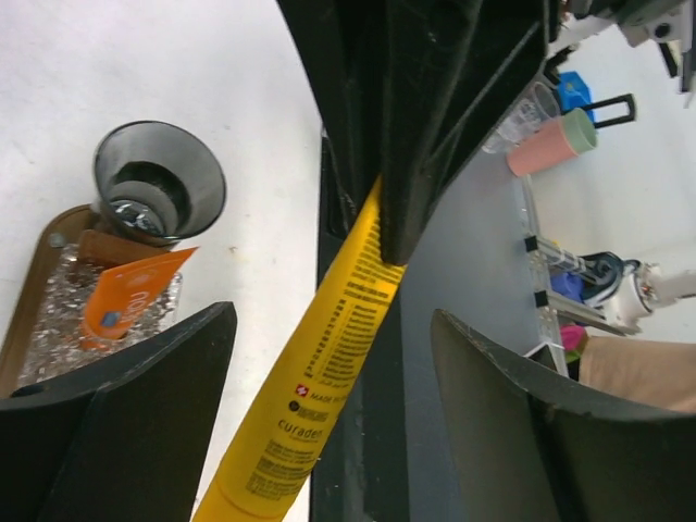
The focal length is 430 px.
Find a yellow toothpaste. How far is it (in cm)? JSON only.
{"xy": [278, 440], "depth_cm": 13.2}
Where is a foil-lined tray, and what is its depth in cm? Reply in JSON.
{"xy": [54, 353], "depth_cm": 25.5}
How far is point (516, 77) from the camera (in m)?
0.122
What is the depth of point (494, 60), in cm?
11.0
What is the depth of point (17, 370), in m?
0.283
